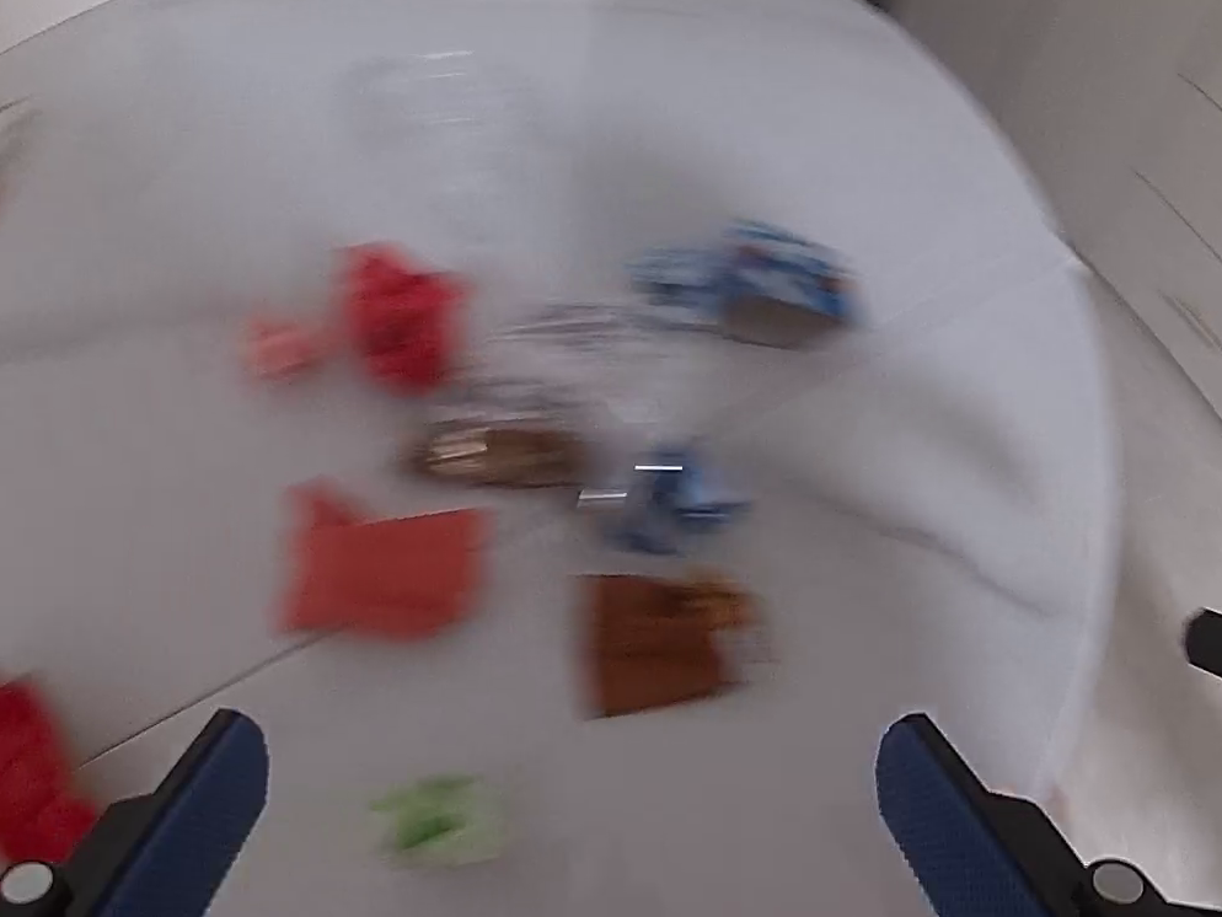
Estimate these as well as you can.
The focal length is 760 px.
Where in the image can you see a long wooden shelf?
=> no long wooden shelf in this image
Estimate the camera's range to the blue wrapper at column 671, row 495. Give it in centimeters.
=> 27.5
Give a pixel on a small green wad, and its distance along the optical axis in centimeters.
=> column 440, row 825, 22.1 cm
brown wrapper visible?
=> yep
